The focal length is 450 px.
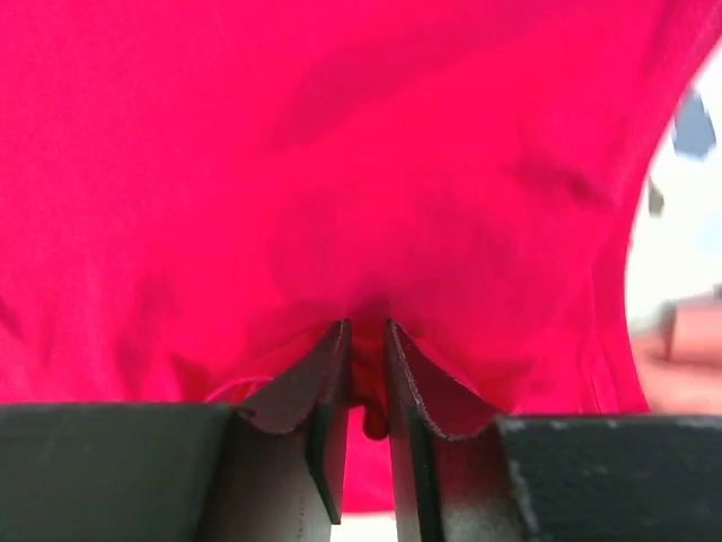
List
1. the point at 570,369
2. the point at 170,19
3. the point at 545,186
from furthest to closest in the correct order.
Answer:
the point at 570,369 → the point at 545,186 → the point at 170,19

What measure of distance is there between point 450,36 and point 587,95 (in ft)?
0.14

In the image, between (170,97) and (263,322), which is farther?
(263,322)

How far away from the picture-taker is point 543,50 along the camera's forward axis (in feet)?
0.40

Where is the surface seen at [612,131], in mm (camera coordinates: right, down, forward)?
(71, -43, 129)

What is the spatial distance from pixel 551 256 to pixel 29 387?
7.57 inches

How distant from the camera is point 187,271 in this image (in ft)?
0.49

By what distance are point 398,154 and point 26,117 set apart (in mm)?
110

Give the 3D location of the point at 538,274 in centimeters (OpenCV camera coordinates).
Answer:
(5.5, -0.1, 14.6)

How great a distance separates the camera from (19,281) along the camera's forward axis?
0.15m

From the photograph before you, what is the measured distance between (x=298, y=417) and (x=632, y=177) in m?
0.13

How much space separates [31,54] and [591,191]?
0.17 m

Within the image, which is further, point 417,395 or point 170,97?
point 170,97

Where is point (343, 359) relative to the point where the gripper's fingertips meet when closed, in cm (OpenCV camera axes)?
(-0.5, 0.3, -3.8)

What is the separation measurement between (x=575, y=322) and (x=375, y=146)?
92 millimetres

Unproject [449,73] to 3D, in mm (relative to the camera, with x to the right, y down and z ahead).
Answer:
(22, -57, 123)

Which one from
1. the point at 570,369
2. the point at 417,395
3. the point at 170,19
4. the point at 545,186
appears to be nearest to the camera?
the point at 417,395

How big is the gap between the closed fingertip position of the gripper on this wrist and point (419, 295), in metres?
0.02

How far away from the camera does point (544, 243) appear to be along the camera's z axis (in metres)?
0.14

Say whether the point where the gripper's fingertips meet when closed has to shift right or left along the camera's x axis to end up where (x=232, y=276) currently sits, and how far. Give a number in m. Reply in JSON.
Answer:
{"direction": "left", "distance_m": 0.045}

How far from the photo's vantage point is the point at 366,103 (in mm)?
126

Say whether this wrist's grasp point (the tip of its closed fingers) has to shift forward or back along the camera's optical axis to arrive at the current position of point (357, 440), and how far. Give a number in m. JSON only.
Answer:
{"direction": "forward", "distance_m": 0.022}

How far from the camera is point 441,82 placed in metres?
0.12

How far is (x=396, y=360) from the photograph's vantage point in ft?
0.35

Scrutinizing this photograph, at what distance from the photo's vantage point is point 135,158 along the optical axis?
0.13 meters

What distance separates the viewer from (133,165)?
13.4cm
